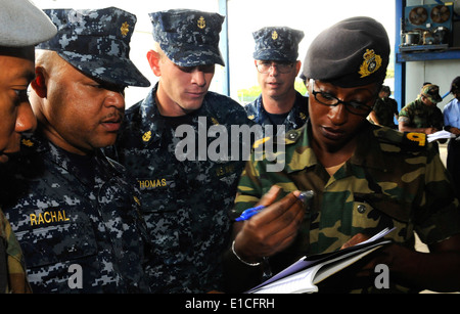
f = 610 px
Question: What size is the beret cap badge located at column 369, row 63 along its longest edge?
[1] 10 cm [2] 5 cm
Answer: [2]

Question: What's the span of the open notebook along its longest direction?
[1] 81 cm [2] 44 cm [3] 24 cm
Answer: [3]

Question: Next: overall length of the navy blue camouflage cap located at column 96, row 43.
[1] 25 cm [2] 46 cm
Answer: [1]

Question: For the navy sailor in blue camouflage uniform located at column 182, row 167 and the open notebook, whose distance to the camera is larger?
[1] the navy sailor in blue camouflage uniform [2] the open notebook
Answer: [1]

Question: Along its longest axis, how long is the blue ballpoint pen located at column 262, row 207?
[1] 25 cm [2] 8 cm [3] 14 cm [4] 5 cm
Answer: [3]

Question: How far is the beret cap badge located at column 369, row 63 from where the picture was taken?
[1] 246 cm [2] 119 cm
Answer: [2]

